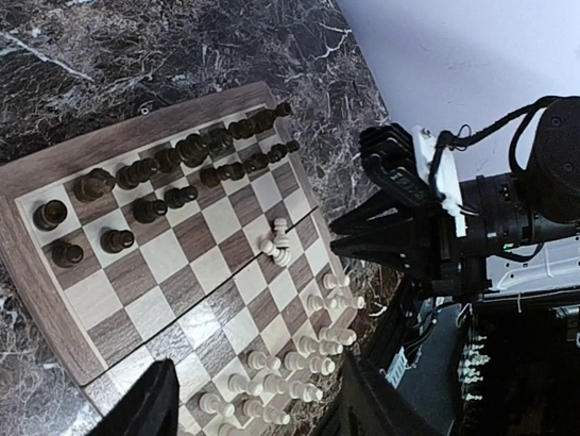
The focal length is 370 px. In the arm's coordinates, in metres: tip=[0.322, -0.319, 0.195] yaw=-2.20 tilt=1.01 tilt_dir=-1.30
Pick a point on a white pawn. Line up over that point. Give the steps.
White pawn: pixel (211, 404)
Going straight down, the gripper lands at: (85, 326)
Error right in the picture ≈ 0.097 m
Error up in the picture ≈ -0.063 m
Picture right, in the arm's axes = (cos(yaw), sin(yaw)) = (cos(-2.20), sin(-2.20)) = (-0.589, -0.808)
Picture up, in the arm's axes = (-sin(yaw), cos(yaw)) = (0.808, -0.589)
Move = error right × picture right + error up × picture up = 0.097 × (-0.589, -0.808) + (-0.063) × (0.808, -0.589) = (-0.108, -0.041) m
New position = tip + move = (0.322, -0.319) + (-0.108, -0.041) = (0.214, -0.360) m
Length of the move = √((-0.108)² + (-0.041)²) = 0.116 m
Lined up already (within 0.02 m)? 0.116 ≥ 0.02, so no
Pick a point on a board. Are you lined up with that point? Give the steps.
Board: pixel (192, 297)
Going straight down, the gripper lands at: (85, 326)
Error right in the picture ≈ 0.082 m
Error up in the picture ≈ 0.022 m
Picture right, in the arm's axes = (cos(yaw), sin(yaw)) = (cos(-2.20), sin(-2.20)) = (-0.589, -0.808)
Picture up, in the arm's axes = (-sin(yaw), cos(yaw)) = (0.808, -0.589)
Move = error right × picture right + error up × picture up = 0.082 × (-0.589, -0.808) + 0.022 × (0.808, -0.589) = (-0.031, -0.079) m
New position = tip + move = (0.322, -0.319) + (-0.031, -0.079) = (0.291, -0.398) m
Length of the move = √((-0.031)² + (-0.079)²) = 0.085 m
Lined up (within 0.02 m)? 0.085 ≥ 0.02, so no
